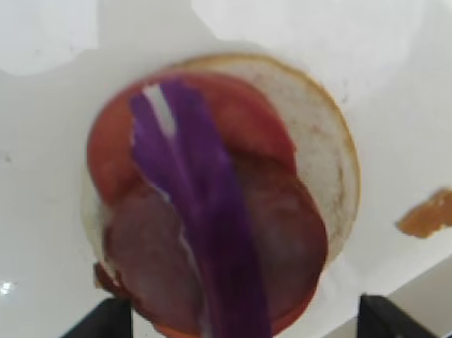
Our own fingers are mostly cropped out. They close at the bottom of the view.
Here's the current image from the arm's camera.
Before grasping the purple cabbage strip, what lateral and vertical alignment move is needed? 1.5 cm to the left, then 3.6 cm up
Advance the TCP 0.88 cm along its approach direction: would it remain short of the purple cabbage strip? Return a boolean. True
